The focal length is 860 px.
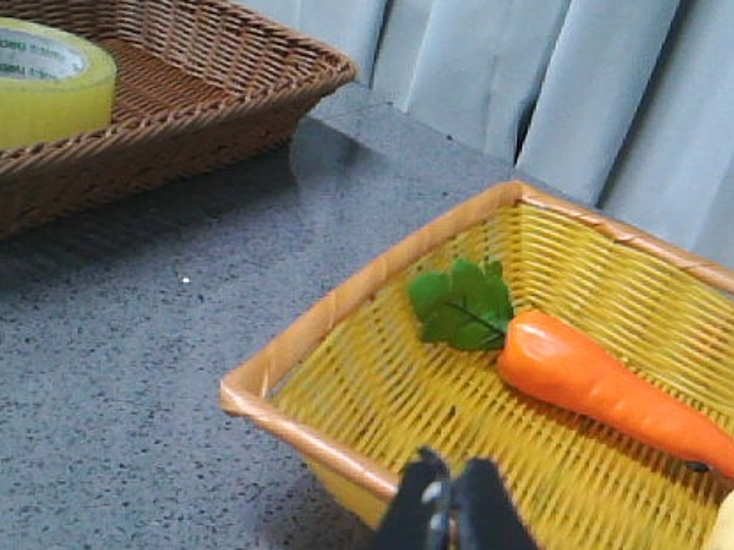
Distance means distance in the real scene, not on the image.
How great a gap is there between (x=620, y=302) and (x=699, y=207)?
20.4 centimetres

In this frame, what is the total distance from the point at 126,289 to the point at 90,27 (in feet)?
1.050

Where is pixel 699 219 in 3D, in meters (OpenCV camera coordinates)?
(0.257, -0.043, 0.650)

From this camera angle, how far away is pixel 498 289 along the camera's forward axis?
0.433 metres

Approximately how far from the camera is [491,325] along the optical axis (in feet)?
1.425

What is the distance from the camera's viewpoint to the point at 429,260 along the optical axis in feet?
1.405

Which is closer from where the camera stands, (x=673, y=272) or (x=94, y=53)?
(x=673, y=272)

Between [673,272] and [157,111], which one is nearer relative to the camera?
[673,272]

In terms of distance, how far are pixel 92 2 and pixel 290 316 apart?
35.8cm

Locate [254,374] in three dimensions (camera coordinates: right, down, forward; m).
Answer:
(-0.040, 0.036, 0.315)

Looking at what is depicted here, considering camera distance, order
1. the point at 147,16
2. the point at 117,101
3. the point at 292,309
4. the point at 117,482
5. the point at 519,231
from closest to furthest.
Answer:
1. the point at 117,482
2. the point at 292,309
3. the point at 519,231
4. the point at 117,101
5. the point at 147,16

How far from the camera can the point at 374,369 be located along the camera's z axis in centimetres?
38.5

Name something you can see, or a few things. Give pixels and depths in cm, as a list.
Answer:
- orange carrot (614, 390): 40.5 cm
- yellow basket (410, 258): 41.2 cm

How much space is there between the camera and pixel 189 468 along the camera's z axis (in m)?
0.357

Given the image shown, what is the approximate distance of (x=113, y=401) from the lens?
38.0 centimetres

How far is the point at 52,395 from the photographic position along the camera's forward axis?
0.375m

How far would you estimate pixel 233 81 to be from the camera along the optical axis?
667mm

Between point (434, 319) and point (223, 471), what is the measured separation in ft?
0.413
